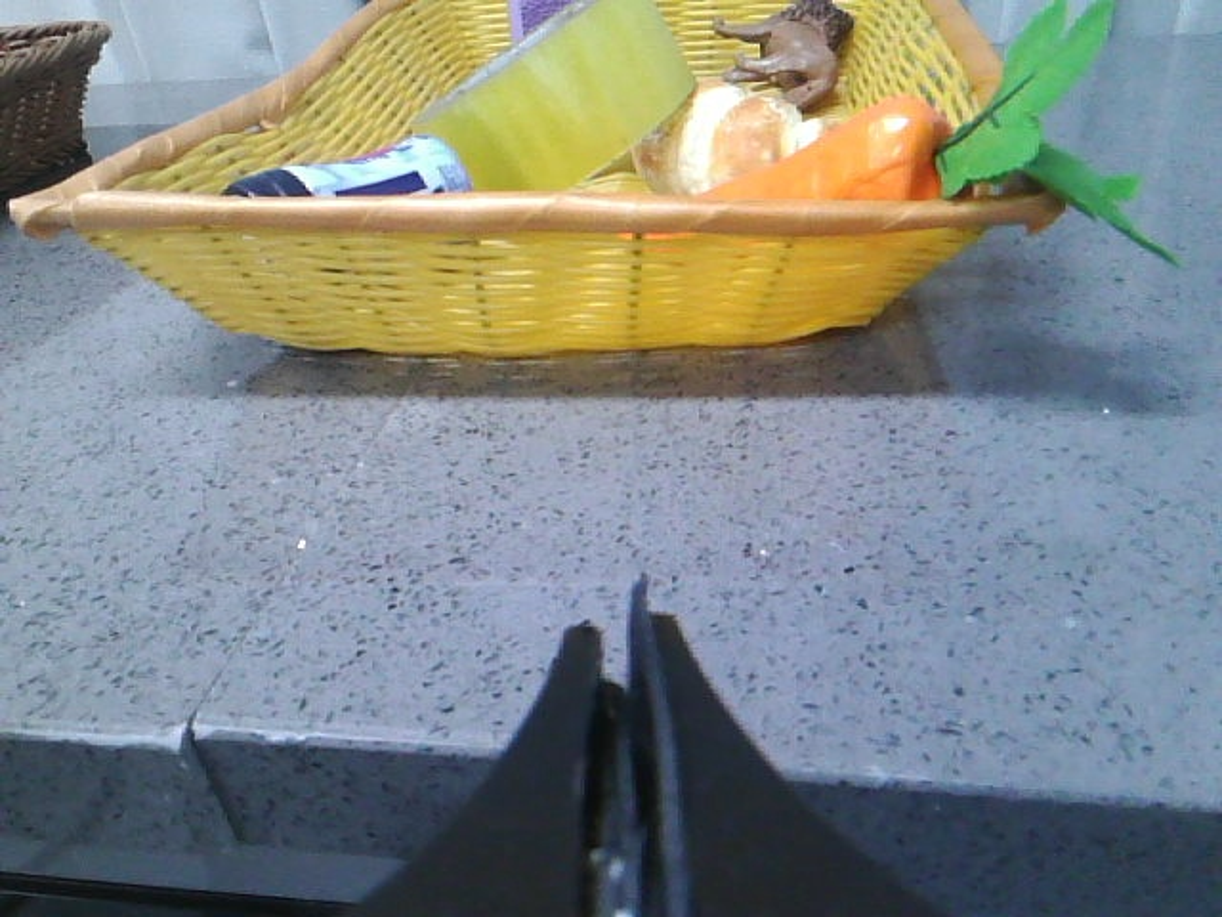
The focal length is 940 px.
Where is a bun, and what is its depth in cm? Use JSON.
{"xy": [736, 132], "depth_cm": 37.0}
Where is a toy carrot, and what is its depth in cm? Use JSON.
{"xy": [842, 163], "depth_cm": 26.3}
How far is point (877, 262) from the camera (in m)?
0.260
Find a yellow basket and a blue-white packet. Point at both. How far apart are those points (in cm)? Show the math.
Yellow basket: pixel (573, 285), depth ≈ 27.5 cm
Blue-white packet: pixel (352, 178), depth ≈ 32.3 cm
Difference across the image ≈ 8.9 cm
Depth difference = 32.3 − 27.5 = 4.8 cm
Total distance = √(difference across the image² + depth difference²) = √(8.9² + 4.8²) = 10.1 cm
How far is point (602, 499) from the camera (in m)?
0.249
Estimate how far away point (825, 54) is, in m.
0.490
